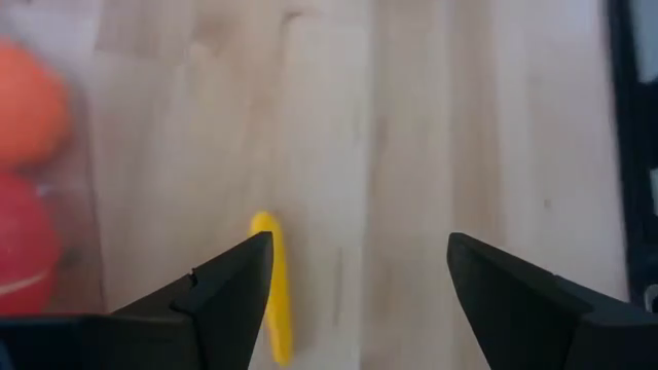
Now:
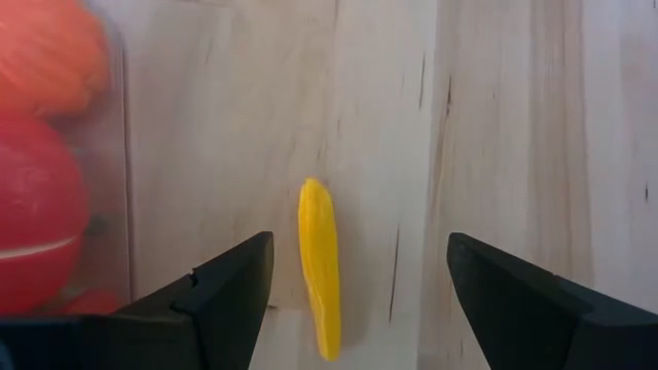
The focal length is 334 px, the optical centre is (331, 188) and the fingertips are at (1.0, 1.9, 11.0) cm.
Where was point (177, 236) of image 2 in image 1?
[143, 265]
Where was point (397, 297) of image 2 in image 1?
[342, 306]
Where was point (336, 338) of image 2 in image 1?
[288, 345]
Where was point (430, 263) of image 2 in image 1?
[369, 274]
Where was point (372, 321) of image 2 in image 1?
[320, 328]
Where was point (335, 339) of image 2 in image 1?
[287, 346]
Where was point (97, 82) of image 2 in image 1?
[60, 133]
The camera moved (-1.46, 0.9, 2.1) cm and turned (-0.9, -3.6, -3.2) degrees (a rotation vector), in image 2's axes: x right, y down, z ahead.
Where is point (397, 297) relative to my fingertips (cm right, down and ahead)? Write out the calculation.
Same point in image 1: (342, 306)
Lens distortion: small
With the camera's turn undone = (342, 306) rotated by (0.9, 3.6, 3.2) degrees = (356, 302)
Parallax in x = 356 - 397 = -41 px
Pixels from centre = 356 - 331 = 25 px
Depth = (focal length * move right - pixels from centre * move ahead) / parallax = (334 * (-1.46) - 25 * 2.1) / (-41) = (-487.64 - 52.5) / (-41) = -540.14 / (-41) = 13.2 cm
Right of the camera = (x - centre x) * depth / focal length = (397 - 331) * 13.2 / 334 = 2.6 cm
Down from the camera = (y - centre y) * depth / focal length = (297 - 188) * 13.2 / 334 = 4.3 cm
From the fingertips = (right, down, depth) - fingertips = (2.6, 4.3, 13.2) - (1.0, 1.9, 11.0) = (1.6, 2.4, 2.2) cm
Would the fingertips close on that exact spot? no
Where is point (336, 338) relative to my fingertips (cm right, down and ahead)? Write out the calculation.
Same point in image 1: (288, 345)
Lens distortion: small
With the camera's turn undone = (288, 345) rotated by (0.9, 3.6, 3.2) degrees = (301, 336)
Parallax in x = 301 - 336 = -35 px
Pixels from centre = 301 - 331 = -30 px
Depth = (focal length * move right - pixels from centre * move ahead) / parallax = (334 * (-1.46) - (-30) * 2.1) / (-35) = (-487.64 - (-63)) / (-35) = -424.64 / (-35) = 12.1 cm
Right of the camera = (x - centre x) * depth / focal length = (336 - 331) * 12.1 / 334 = 0.2 cm
Down from the camera = (y - centre y) * depth / focal length = (338 - 188) * 12.1 / 334 = 5.4 cm
From the fingertips = (right, down, depth) - fingertips = (0.2, 5.4, 12.1) - (1.0, 1.9, 11.0) = (-0.8, 3.5, 1.1) cm
Would the fingertips close on that exact spot? no
